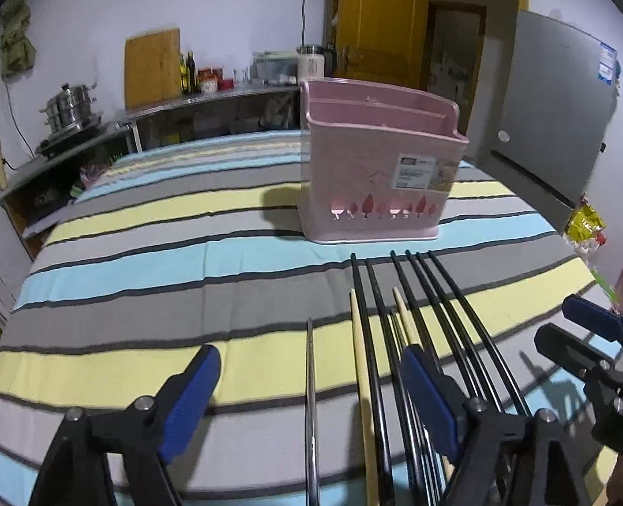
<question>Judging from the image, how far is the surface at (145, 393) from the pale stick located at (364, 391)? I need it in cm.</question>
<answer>14.1</answer>
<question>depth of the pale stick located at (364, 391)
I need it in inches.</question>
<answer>5.8</answer>
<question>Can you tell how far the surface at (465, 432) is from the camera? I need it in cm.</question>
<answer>5.7</answer>
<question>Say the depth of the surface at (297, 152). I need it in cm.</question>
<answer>42.8</answer>
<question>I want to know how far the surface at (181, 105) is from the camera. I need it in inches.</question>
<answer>37.3</answer>
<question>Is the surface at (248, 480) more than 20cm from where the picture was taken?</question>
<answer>No.</answer>
